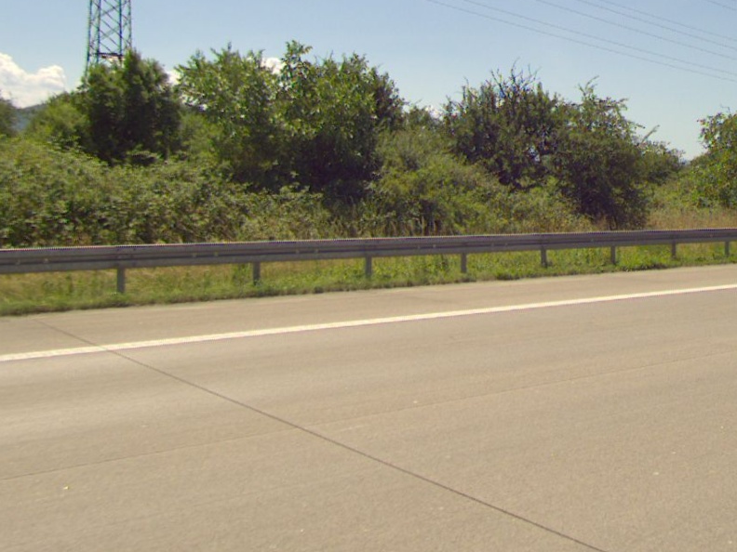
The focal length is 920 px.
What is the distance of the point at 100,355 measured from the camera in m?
8.78

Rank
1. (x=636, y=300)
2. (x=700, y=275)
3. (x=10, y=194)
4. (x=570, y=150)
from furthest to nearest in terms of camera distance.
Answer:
(x=570, y=150), (x=10, y=194), (x=700, y=275), (x=636, y=300)

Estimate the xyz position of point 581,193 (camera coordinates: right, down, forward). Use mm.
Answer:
(7468, -2768, 31695)

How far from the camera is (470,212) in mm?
25225

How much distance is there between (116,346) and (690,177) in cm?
4402

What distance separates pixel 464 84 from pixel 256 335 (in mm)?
26877

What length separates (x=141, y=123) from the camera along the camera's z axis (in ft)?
109

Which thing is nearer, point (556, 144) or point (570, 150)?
point (570, 150)

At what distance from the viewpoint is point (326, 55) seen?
30474 mm

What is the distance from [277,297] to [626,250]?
1177 cm

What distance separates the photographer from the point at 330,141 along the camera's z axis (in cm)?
2643

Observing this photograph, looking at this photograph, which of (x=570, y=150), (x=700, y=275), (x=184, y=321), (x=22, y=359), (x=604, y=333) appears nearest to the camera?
(x=22, y=359)

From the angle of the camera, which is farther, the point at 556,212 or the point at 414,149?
the point at 556,212

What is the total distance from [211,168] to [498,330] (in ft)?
55.2

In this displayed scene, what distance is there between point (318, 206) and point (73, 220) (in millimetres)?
6018

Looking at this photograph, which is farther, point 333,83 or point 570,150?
point 570,150

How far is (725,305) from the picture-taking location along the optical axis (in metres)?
11.7

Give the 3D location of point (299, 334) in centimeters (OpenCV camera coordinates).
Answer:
(-69, 57, 980)

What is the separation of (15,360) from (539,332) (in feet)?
16.3

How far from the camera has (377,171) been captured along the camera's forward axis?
84.4 feet

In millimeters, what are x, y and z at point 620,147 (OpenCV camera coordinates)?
(8724, -4247, 30978)

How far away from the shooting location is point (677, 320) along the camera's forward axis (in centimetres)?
1025

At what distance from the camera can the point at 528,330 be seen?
984 centimetres
